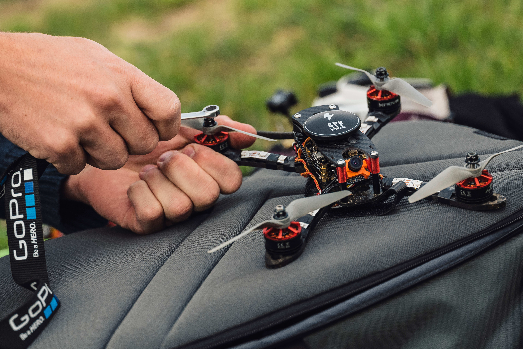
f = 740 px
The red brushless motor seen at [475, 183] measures 2.6 cm across.
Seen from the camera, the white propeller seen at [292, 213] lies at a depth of 53.8 cm.
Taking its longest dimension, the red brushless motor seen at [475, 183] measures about 3.7 cm.
